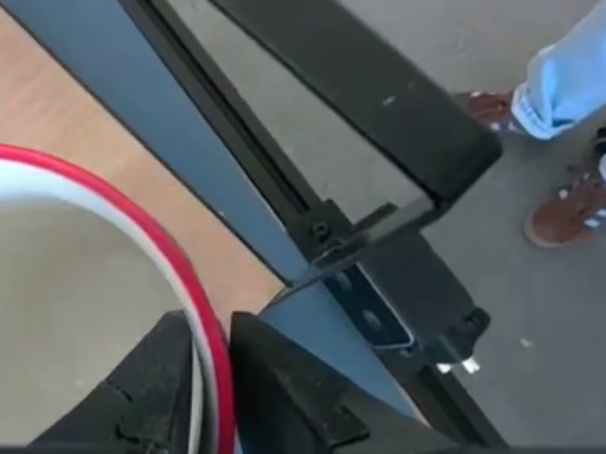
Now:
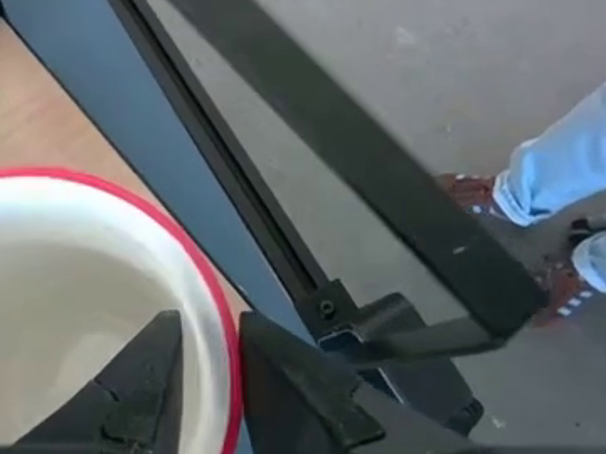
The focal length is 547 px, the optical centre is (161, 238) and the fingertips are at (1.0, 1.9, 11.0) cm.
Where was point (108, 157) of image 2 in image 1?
[72, 90]
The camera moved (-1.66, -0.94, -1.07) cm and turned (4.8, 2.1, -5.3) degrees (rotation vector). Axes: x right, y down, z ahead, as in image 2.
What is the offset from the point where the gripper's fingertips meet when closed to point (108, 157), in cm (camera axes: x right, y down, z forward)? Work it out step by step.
Match in image 1: (72, 90)
Lens distortion: small
Corrected for the turn = (72, 90) rotated by (-4.8, -2.1, 5.3) degrees = (65, 129)
Disparity in x = 65 - 108 = -43 px
Pixels from centre = 65 - 161 = -96 px
Depth = (focal length * move right - pixels from centre * move ahead) / disparity = (547 * (-1.66) - (-96) * (-1.07)) / (-43) = (-908.02 - 102.72) / (-43) = -1010.74 / (-43) = 23.5 cm
Right of the camera = (x - centre x) * depth / focal length = (108 - 161) * 23.5 / 547 = -2.3 cm
Down from the camera = (y - centre y) * depth / focal length = (157 - 238) * 23.5 / 547 = -3.5 cm
Offset = (right, down, depth) - fingertips = (-2.3, -3.5, 23.5) - (1.0, 1.9, 11.0) = (-3.3, -5.4, 12.5) cm
Would the fingertips close on that exact spot? no
